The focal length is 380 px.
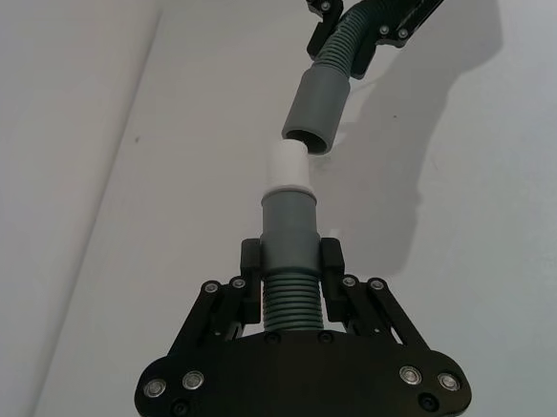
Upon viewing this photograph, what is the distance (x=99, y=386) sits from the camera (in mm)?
317

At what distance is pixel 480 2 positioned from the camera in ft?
1.178

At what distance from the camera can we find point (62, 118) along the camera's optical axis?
18.61 inches

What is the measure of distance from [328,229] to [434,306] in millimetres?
101

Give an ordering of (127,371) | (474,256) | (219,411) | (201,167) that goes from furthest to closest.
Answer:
(201,167) → (127,371) → (474,256) → (219,411)

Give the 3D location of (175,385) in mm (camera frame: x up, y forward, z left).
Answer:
(-49, 104, 29)

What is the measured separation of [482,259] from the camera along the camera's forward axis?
0.250 meters

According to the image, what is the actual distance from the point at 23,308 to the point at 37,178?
0.470 feet

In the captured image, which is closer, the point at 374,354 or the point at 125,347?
the point at 374,354

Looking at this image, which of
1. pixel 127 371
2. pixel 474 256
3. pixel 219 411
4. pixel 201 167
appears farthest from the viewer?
pixel 201 167

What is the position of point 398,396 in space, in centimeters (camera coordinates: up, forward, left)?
(-5.1, 10.2, -3.3)

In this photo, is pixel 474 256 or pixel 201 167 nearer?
pixel 474 256

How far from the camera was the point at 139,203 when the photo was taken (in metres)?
0.427

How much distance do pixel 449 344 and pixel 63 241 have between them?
40.5 centimetres

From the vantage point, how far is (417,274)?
0.264m

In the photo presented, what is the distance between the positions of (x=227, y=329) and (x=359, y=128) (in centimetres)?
26.3

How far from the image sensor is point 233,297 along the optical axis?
147 millimetres

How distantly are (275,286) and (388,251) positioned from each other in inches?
5.95

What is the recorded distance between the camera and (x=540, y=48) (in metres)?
0.305

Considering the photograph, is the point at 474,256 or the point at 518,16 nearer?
the point at 474,256

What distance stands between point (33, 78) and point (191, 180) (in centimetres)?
23.7

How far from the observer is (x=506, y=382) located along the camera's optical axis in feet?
0.695

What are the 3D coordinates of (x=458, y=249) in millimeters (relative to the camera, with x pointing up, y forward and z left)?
(-29, 260, -125)
